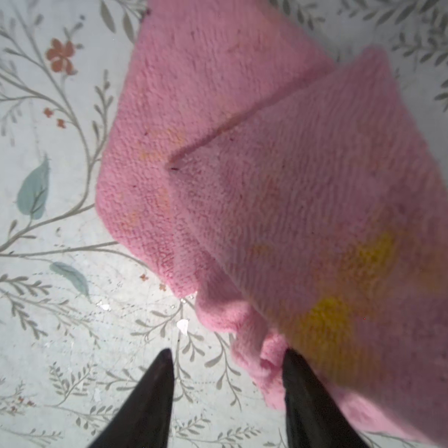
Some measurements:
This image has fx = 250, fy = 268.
wrist-cam TCP alignment to the fluffy pink cloth located at 252,202 ... right: 0.6 centimetres; up: 5.5 centimetres
